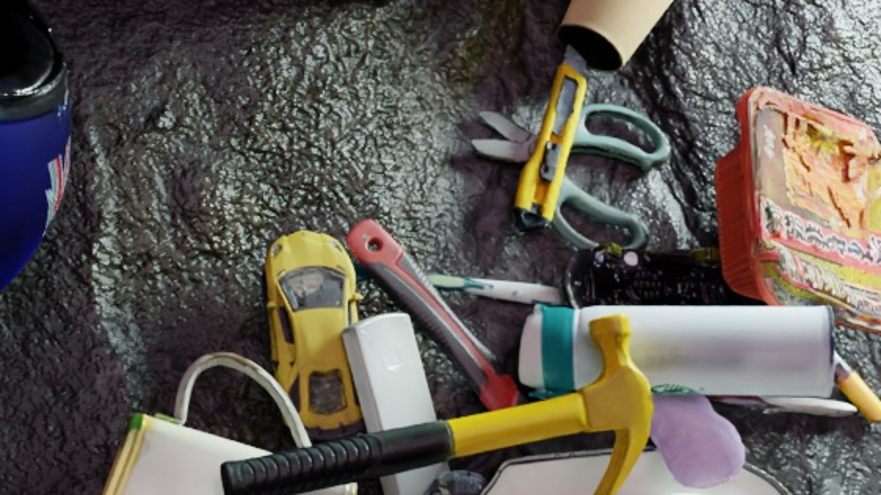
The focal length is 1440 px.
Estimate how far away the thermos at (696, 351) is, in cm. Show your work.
Edge pixels: (518, 351), (833, 351)
Physical span across the line of sight ≈ 22.9 cm
Span in the image = 833 − 518 = 315 px
Depth = focal length × physical span ÷ span in the image = 1440 × 22.9 ÷ 315 = 104.7 cm
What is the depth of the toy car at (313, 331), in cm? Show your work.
Edge pixels: (307, 229), (323, 432)
Physical span across the line of sight ≈ 14.5 cm
Span in the image = √((323 − 307)² + (432 − 229)²) = 204 px
Depth = focal length × physical span ÷ span in the image = 1440 × 14.5 ÷ 204 = 102.4 cm
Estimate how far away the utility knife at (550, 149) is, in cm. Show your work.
Edge pixels: (575, 51), (529, 230)
Physical span across the line of sight ≈ 14.5 cm
Span in the image = √((575 − 529)² + (230 − 51)²) = 185 px
Depth = focal length × physical span ÷ span in the image = 1440 × 14.5 ÷ 185 = 112.9 cm
